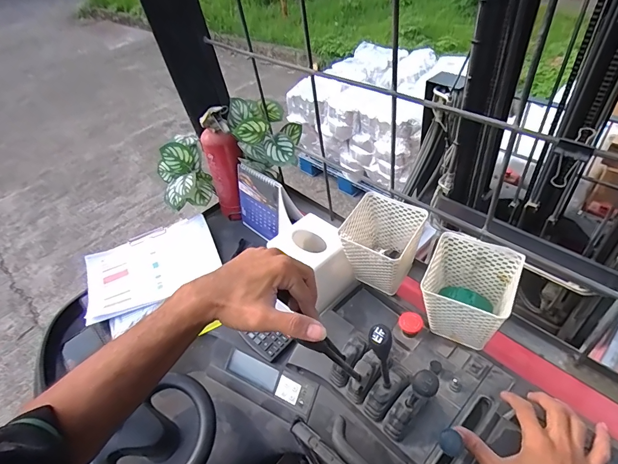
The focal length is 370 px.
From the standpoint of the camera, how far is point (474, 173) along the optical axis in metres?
1.557

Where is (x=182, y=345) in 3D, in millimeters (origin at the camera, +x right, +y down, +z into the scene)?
(-131, 117, 382)

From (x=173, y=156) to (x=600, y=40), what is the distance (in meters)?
1.269

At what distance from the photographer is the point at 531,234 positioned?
61.82 inches

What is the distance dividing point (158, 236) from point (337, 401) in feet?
2.038

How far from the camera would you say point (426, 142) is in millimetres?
1746

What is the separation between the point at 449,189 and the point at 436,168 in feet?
0.437

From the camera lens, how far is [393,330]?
660 mm

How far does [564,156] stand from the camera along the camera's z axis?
4.519 feet

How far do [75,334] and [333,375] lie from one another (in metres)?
0.617

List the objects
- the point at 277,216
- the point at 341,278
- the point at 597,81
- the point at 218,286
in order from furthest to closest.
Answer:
the point at 597,81
the point at 277,216
the point at 341,278
the point at 218,286

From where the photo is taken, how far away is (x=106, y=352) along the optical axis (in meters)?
0.379

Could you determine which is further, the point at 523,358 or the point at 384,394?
the point at 523,358

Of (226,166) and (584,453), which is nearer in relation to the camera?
(584,453)

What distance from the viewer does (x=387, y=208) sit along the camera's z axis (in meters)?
0.676

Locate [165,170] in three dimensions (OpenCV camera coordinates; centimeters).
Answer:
(-39.0, -16.6, 100.3)

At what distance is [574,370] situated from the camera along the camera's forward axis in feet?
1.852

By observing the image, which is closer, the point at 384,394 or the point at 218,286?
the point at 218,286

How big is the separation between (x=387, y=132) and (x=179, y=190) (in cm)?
189.5

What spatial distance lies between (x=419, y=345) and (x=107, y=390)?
0.465 metres

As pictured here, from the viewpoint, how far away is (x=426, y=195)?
1.860 m

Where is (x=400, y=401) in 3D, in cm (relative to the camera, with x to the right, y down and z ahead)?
(13.2, 24.6, 53.4)

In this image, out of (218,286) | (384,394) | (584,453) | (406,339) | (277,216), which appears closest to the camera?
(218,286)
